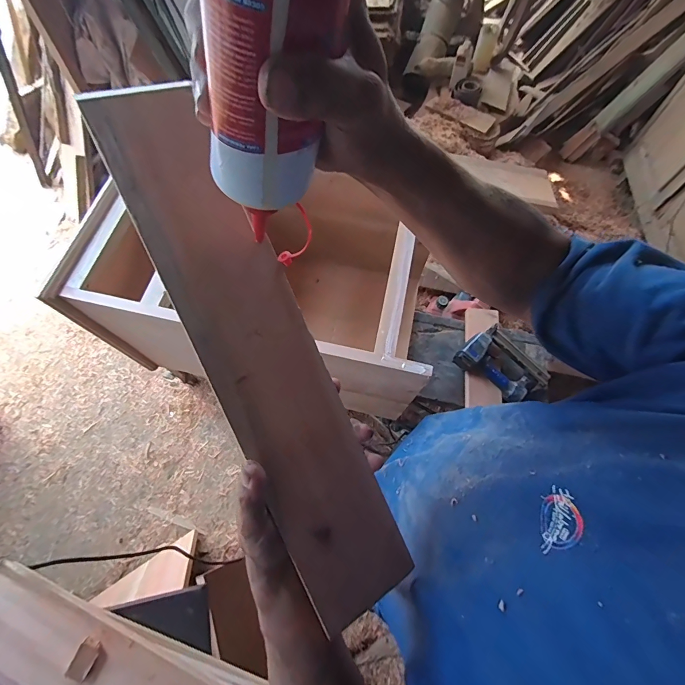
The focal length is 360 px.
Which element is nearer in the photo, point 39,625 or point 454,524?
point 454,524

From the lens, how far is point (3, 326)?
1597 mm

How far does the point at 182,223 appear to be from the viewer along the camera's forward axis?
277mm

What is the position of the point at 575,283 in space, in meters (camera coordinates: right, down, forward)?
(0.191, -0.049, 0.298)

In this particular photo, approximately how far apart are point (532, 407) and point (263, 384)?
0.888 feet

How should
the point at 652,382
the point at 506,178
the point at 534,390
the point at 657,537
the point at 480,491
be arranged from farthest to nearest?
the point at 506,178
the point at 534,390
the point at 480,491
the point at 652,382
the point at 657,537

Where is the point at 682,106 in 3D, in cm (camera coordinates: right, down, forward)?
(131.9, -91.5, 140.9)

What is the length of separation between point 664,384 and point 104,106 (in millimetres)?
434

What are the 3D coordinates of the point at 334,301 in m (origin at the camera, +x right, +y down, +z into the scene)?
(-0.024, -0.123, 1.077)

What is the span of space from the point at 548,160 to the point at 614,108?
32.0cm

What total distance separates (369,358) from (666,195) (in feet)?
5.705

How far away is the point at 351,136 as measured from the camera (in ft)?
0.637

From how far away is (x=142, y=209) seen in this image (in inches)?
10.46

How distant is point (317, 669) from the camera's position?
0.994 ft

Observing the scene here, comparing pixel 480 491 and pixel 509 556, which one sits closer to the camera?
pixel 509 556

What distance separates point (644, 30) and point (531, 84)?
0.699 m

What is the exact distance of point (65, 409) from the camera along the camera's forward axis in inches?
56.87

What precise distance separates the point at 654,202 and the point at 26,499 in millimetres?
2790

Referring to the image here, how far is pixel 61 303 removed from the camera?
0.657 metres

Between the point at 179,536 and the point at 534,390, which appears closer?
the point at 534,390

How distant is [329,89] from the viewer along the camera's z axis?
166mm

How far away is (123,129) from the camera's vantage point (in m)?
0.268

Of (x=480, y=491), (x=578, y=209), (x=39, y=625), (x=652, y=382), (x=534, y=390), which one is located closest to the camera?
(x=652, y=382)
